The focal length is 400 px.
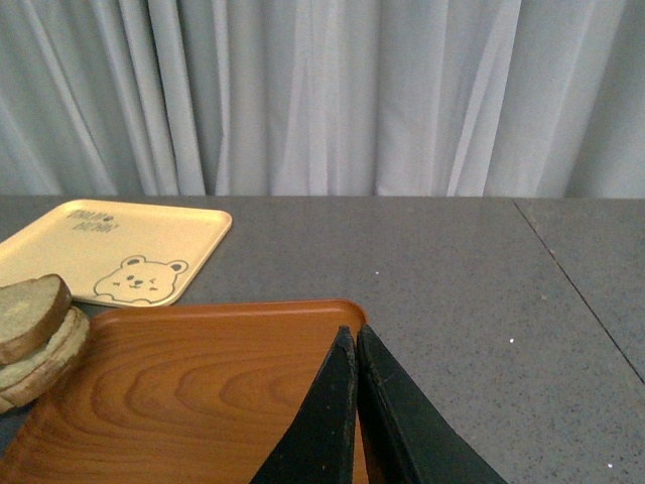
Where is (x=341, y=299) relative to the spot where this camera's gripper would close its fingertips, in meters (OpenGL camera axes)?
(0.013, -0.037, -0.353)

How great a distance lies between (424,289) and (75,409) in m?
0.380

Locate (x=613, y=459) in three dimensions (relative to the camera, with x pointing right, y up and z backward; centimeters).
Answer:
(22.8, -16.7, -31.3)

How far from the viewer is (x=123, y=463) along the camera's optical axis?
31.4cm

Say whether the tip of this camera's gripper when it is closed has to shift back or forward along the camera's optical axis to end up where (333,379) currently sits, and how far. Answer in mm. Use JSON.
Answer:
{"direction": "back", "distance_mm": 23}

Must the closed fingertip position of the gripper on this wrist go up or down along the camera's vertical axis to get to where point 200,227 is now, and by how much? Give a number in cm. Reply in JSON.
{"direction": "up", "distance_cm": 5.2}

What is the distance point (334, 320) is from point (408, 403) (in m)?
0.374

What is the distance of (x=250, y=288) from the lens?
0.492 m

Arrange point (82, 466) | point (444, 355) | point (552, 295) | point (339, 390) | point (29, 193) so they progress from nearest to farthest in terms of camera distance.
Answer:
point (339, 390), point (82, 466), point (444, 355), point (552, 295), point (29, 193)

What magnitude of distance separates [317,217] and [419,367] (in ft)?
1.043

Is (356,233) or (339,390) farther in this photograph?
(356,233)

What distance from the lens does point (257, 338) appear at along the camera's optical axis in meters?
0.422

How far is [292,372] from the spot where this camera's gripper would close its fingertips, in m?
0.302

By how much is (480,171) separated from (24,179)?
796 millimetres

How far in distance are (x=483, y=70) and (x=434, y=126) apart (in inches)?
3.82

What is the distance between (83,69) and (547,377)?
2.447ft

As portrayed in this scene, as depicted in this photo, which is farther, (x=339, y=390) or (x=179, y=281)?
(x=179, y=281)

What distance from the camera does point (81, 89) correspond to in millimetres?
628

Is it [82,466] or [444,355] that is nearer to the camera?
[82,466]

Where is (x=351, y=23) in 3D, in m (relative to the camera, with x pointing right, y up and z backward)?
(0.040, 0.313, -0.559)

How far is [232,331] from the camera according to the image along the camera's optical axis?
43.2cm

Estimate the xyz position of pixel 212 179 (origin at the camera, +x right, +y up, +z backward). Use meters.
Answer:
(-0.196, 0.118, -0.712)

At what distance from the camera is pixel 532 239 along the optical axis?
57.7cm

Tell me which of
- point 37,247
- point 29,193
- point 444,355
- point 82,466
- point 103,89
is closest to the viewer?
point 82,466

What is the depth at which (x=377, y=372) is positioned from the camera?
0.261ft

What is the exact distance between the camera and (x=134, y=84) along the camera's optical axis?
1.992 feet

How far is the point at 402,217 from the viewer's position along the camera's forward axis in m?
0.637
